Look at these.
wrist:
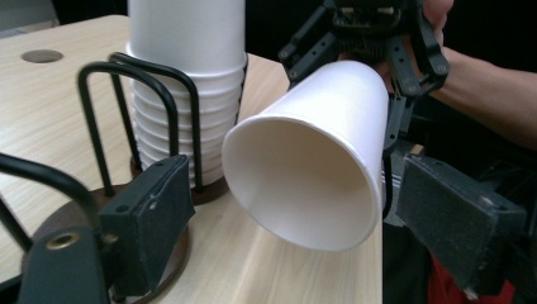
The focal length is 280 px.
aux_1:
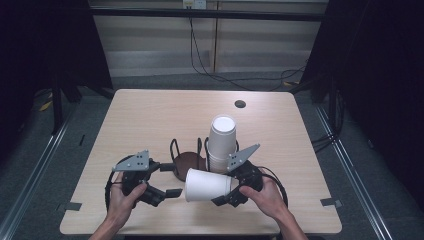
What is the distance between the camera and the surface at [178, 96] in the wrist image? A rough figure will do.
190 mm
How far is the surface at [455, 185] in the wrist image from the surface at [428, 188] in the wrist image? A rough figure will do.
9 mm
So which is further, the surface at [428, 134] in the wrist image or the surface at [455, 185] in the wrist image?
The surface at [428, 134] in the wrist image
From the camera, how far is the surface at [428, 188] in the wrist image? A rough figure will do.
76 mm
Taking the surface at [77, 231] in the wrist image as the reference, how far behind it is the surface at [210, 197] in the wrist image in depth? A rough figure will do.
195 mm
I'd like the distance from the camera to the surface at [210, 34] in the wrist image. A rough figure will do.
174 mm
